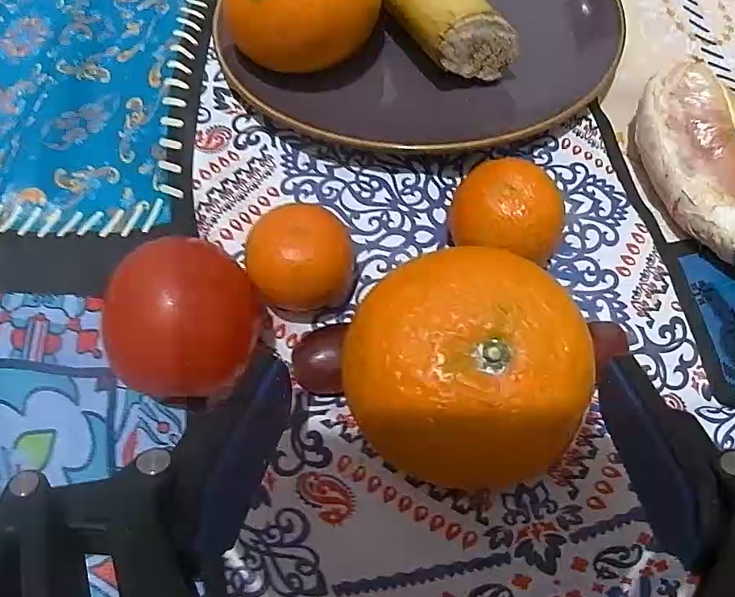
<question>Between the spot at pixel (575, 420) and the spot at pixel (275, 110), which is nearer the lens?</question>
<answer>spot at pixel (575, 420)</answer>
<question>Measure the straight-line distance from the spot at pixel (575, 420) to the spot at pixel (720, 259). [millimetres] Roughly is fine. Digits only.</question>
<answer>100</answer>
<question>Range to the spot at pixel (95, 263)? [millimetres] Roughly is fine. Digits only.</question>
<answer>170</answer>
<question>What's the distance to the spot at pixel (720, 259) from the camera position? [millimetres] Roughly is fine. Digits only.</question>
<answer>148</answer>
